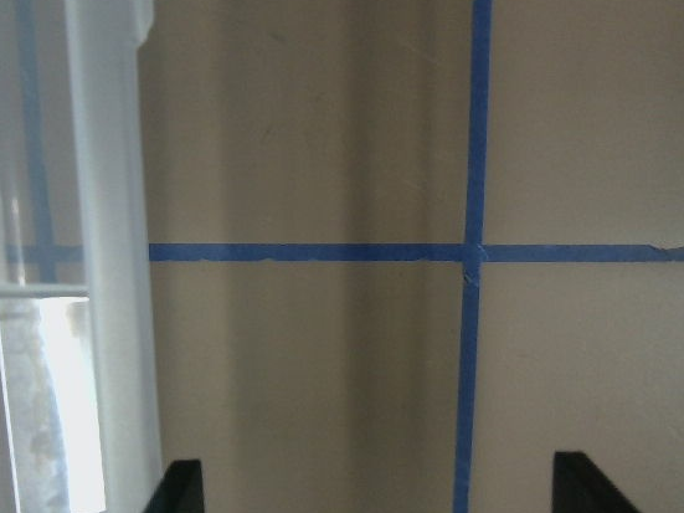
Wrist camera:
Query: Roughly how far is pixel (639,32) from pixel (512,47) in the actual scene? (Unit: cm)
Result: 7.0
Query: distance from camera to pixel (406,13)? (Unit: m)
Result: 0.305
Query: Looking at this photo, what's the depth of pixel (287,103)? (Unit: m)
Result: 0.310
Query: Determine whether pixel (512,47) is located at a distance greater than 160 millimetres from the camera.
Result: yes
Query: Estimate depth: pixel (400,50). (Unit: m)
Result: 0.308
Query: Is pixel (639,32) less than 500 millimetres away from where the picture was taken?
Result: yes
